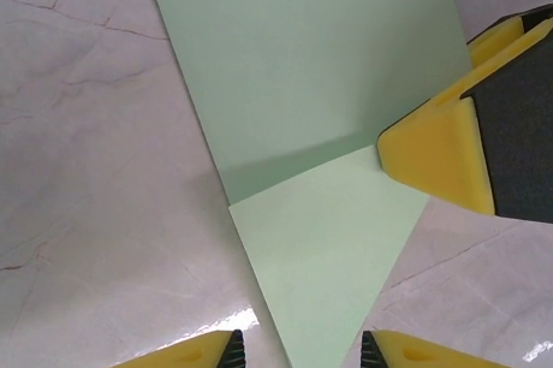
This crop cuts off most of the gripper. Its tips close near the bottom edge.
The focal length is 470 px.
- three-part gripper move to the paper at (x=305, y=66): 0.2 centimeters right; 3.1 centimeters up; 11.1 centimeters forward
